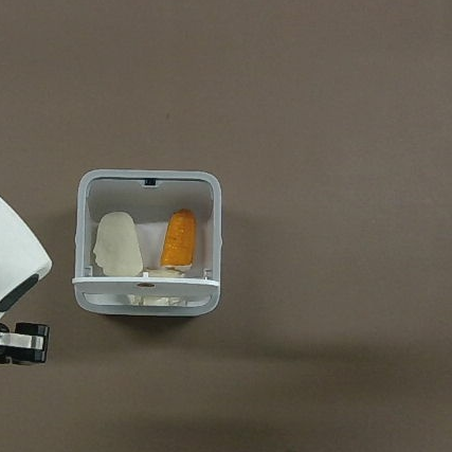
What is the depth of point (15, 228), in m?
0.434
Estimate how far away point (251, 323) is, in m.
0.866
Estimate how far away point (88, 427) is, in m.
0.850
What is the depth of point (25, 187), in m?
0.891
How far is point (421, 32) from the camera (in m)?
0.924
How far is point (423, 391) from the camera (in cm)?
85.9
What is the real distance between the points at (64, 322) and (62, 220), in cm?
12.4
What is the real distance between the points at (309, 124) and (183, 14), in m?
0.214
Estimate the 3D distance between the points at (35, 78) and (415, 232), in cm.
50.7
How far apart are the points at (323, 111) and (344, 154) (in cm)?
6.0
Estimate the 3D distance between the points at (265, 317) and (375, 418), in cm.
17.5
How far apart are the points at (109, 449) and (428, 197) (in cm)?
49.3
